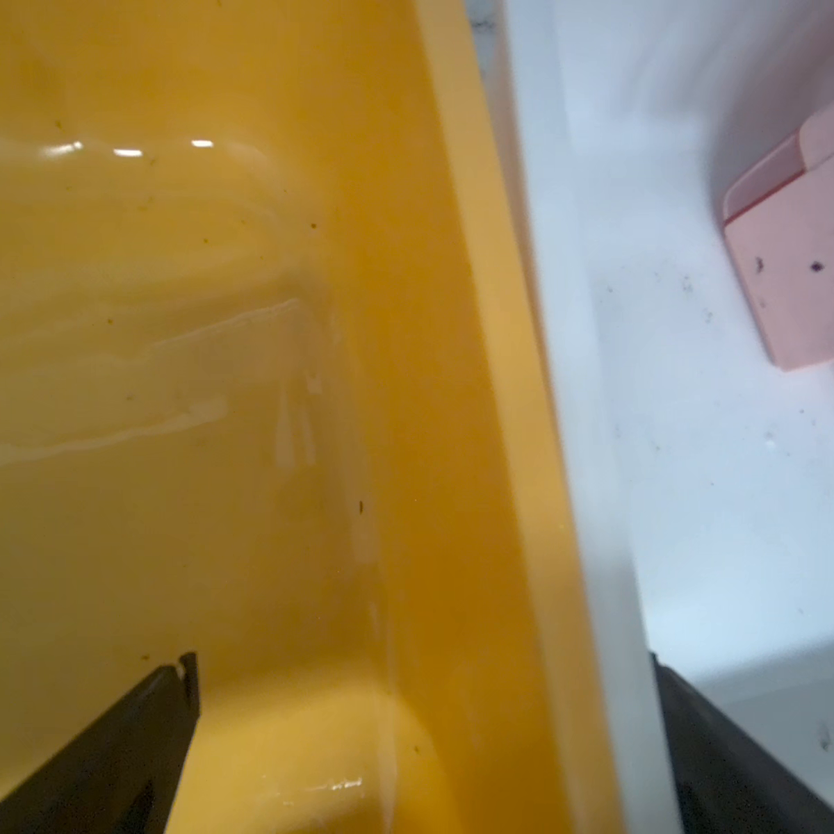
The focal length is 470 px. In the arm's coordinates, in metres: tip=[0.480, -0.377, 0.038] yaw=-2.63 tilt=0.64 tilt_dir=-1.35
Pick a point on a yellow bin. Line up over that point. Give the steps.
Yellow bin: at (135, 404)
Spot straight below the gripper: (385, 652)
Offset right in the picture ≈ -0.062 m
Offset up in the picture ≈ 0.057 m
Picture right, in the arm's axes = (cos(yaw), sin(yaw)) = (cos(-2.63), sin(-2.63)) = (-0.872, -0.490)
Picture up, in the arm's axes = (-sin(yaw), cos(yaw)) = (0.490, -0.872)
Move = offset right * picture right + offset up * picture up = -0.062 * (-0.872, -0.490) + 0.057 * (0.490, -0.872) = (0.082, -0.019) m
New position = tip + move = (0.480, -0.377) + (0.082, -0.019) = (0.562, -0.396) m
Distance to move = sqrt(0.082^2 + (-0.019)^2) = 0.084 m
Lined up before the move (within 0.02 m)? 0.084 >= 0.02, so no
